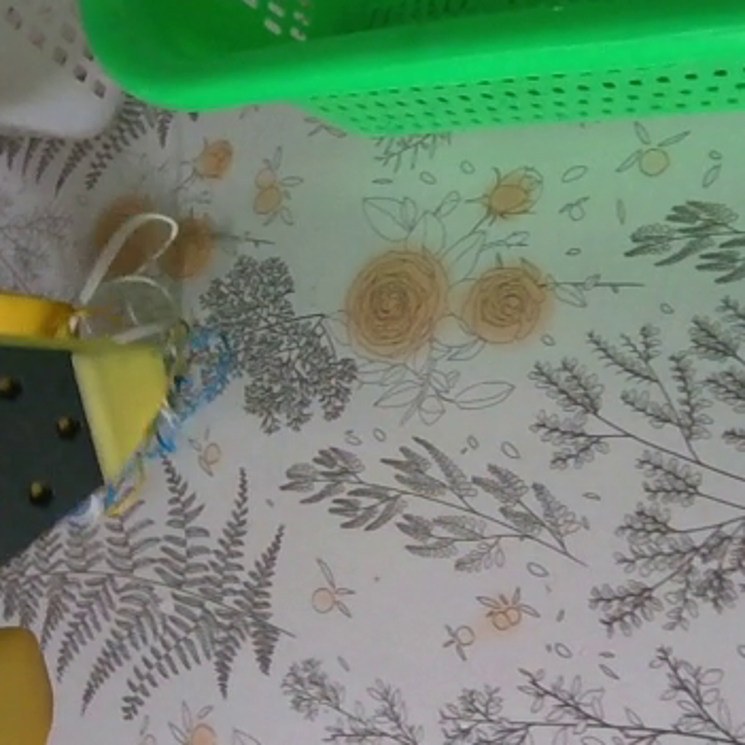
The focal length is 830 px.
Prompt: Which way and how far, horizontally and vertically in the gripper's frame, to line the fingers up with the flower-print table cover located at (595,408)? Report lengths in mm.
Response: 53 millimetres to the right, then 51 millimetres down

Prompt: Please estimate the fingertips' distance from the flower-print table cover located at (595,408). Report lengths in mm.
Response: 167 millimetres

